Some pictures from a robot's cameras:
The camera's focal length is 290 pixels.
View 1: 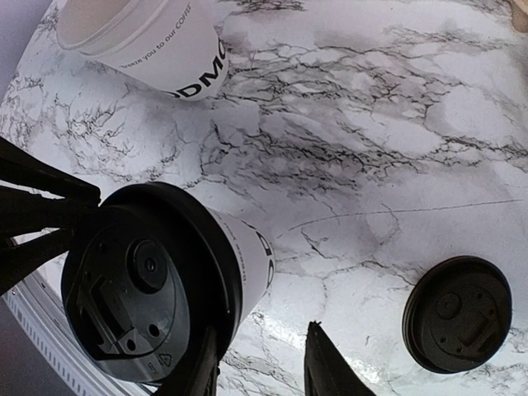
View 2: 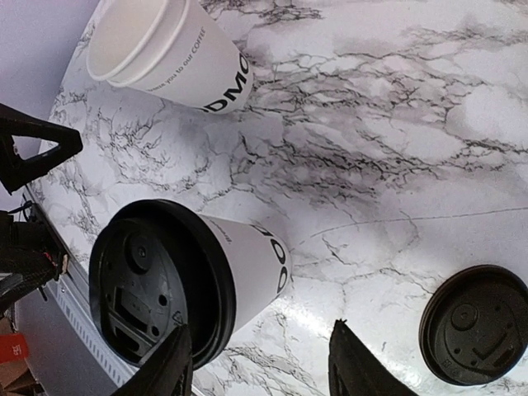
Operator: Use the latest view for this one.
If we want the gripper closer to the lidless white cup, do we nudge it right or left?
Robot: Left.
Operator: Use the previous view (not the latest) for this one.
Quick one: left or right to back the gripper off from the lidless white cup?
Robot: Right.
